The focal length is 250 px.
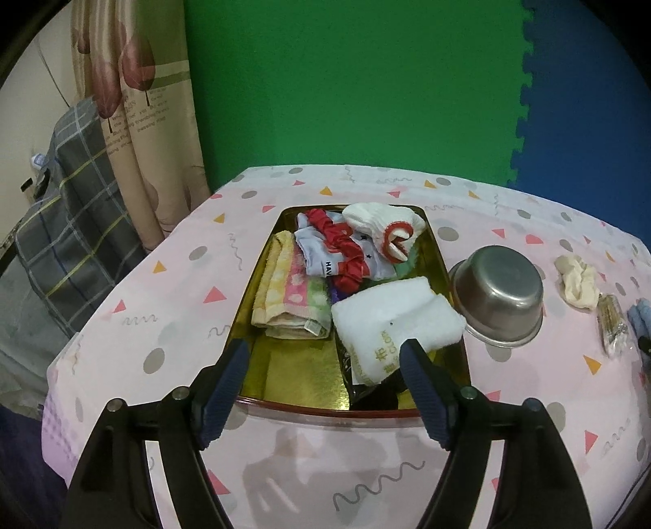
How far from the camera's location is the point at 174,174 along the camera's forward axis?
0.441 metres

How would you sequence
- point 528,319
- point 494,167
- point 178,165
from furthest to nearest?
point 178,165
point 494,167
point 528,319

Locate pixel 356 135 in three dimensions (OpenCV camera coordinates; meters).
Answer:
(0.068, -0.297, 0.466)

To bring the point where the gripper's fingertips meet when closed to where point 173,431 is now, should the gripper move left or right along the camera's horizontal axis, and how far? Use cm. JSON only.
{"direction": "left", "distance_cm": 4.4}

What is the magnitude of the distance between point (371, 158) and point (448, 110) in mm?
201

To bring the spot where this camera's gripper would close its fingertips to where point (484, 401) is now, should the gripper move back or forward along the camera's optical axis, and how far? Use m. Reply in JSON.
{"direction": "back", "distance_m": 0.066}

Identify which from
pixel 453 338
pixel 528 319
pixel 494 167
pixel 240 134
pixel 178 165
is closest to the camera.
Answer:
pixel 453 338

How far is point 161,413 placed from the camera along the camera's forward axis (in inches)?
2.32

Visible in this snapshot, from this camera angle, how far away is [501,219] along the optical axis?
333mm

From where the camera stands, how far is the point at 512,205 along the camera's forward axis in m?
0.361

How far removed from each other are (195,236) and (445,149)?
19.76 inches

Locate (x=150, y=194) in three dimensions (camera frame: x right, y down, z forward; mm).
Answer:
(-362, -171, 411)

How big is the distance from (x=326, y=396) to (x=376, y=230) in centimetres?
15.2

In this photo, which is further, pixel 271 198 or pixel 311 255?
pixel 271 198

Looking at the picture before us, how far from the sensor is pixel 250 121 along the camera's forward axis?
0.510 metres

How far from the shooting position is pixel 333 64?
370 millimetres

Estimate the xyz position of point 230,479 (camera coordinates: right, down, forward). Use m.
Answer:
(-0.074, 0.159, 0.139)

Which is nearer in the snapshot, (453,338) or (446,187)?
(453,338)

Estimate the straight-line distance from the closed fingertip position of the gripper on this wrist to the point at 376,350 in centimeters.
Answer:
3.5

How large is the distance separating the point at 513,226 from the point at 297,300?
36.2 cm

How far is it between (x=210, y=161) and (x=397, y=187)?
53.4cm

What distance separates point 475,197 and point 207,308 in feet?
1.510

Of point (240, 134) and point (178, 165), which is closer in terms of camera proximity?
point (178, 165)

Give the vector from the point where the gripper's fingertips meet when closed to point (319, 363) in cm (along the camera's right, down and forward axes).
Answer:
(-0.4, 4.1, 7.8)

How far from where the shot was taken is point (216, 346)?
22.8 centimetres

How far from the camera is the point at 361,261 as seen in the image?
222 millimetres

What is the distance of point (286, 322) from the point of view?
0.684ft
